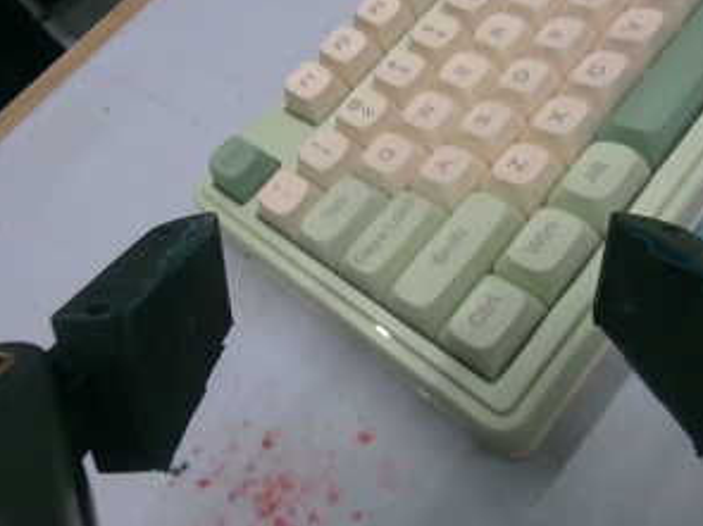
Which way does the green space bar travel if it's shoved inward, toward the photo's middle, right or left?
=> left
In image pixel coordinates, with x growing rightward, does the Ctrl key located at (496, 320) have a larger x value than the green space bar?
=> no
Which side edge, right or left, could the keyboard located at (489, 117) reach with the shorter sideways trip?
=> right
